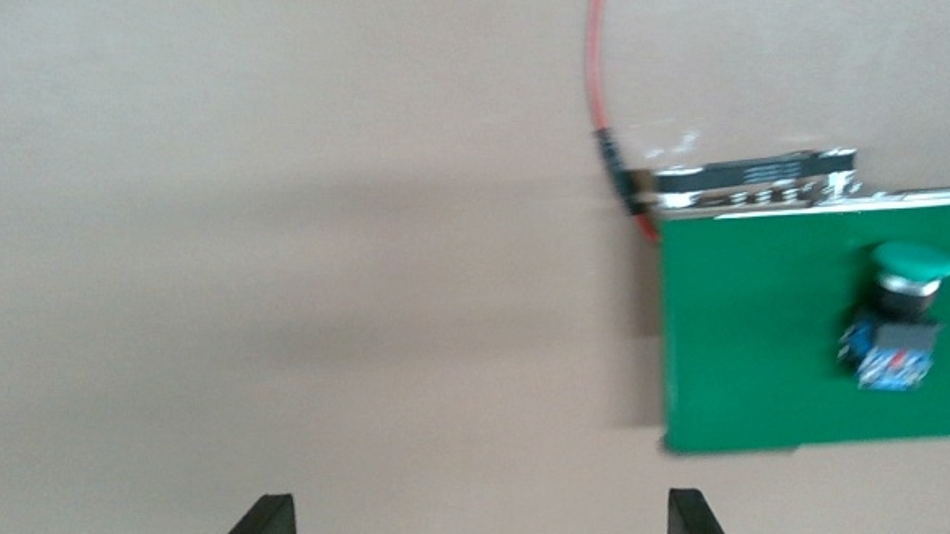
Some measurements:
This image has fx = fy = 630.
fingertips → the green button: 29.4 centimeters
